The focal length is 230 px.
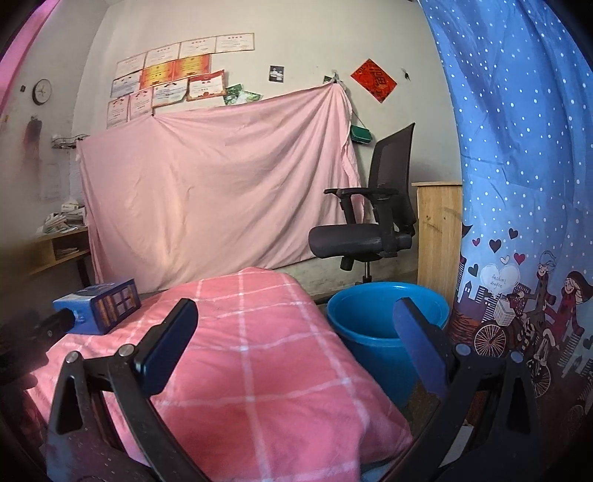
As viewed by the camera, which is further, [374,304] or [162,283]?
[162,283]

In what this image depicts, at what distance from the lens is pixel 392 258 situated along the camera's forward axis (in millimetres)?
1604

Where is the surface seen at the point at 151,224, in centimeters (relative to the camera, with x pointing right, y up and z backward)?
(-88.5, 7.7, -122.5)

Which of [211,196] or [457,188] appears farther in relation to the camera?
[211,196]

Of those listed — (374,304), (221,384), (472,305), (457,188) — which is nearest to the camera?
(221,384)

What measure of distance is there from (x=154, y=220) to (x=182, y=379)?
50.13 inches

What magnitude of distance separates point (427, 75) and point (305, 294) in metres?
2.344

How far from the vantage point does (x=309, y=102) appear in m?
1.316

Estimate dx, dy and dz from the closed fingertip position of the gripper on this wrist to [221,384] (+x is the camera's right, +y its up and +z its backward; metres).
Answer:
(-0.084, -0.135, -0.084)

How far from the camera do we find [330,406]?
0.175 meters

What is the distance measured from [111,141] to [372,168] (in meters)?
1.707

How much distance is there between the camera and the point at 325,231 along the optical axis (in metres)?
1.129

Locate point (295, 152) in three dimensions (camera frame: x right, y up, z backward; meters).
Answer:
(0.019, 0.523, -1.359)

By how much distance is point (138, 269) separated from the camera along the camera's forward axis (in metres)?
1.218

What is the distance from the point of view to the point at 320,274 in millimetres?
1539

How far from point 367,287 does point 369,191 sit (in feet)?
1.161

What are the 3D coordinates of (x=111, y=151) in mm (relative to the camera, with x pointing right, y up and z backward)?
(-1218, 569, -1077)

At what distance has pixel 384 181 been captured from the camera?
1.054 metres

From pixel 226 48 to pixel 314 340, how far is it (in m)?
1.810

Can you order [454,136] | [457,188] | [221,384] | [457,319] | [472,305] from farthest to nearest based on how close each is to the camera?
[454,136] → [457,188] → [457,319] → [472,305] → [221,384]

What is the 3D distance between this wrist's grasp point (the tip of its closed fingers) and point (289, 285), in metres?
0.370

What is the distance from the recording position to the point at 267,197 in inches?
53.57

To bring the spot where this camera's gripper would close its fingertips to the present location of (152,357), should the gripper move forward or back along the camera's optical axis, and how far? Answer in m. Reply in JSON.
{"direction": "back", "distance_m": 0.069}

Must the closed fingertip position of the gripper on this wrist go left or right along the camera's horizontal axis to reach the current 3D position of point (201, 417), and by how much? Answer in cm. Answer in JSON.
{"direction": "left", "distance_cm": 9.4}

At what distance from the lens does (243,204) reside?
4.407 ft

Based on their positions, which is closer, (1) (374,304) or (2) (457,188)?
(1) (374,304)

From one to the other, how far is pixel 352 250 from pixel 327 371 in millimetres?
658
